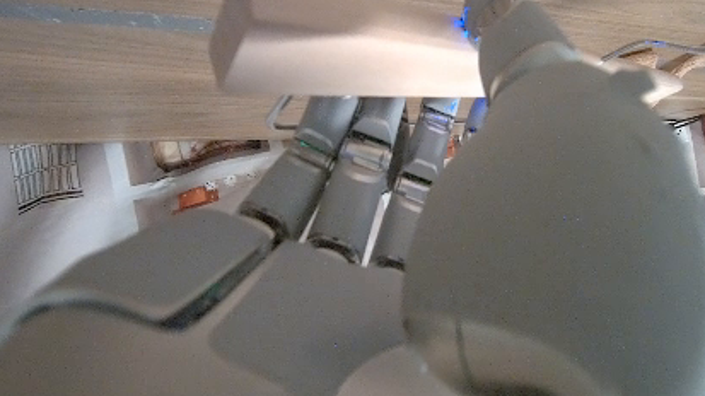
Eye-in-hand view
**Question:** distance from camera to point (x=649, y=43) in mm?
**Answer:** 379mm.

**Question:** What's the depth to point (x=180, y=207) in mm?
**Answer:** 554mm.

**Question:** does the camera sit more than 300mm from point (x=40, y=188)
**Answer:** Yes.

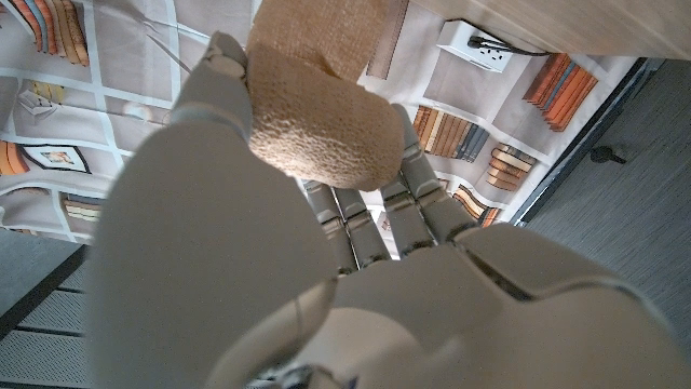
**Question:** distance from camera to point (x=555, y=186) in mm?
**Answer:** 1481mm.

**Question:** What's the depth to point (x=500, y=209) in mm?
**Answer:** 716mm.

**Question:** does the camera sit more than 700mm from point (x=576, y=187)
**Answer:** Yes.

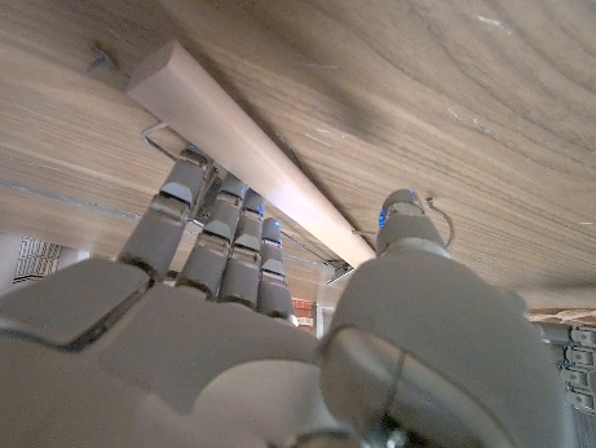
**Question:** distance from camera to point (x=556, y=64) in mm?
**Answer:** 127mm.

**Question:** What's the depth to point (x=56, y=235) in mm?
**Answer:** 403mm.

**Question:** does the camera sit more than 900mm from point (x=308, y=253)
**Answer:** No.

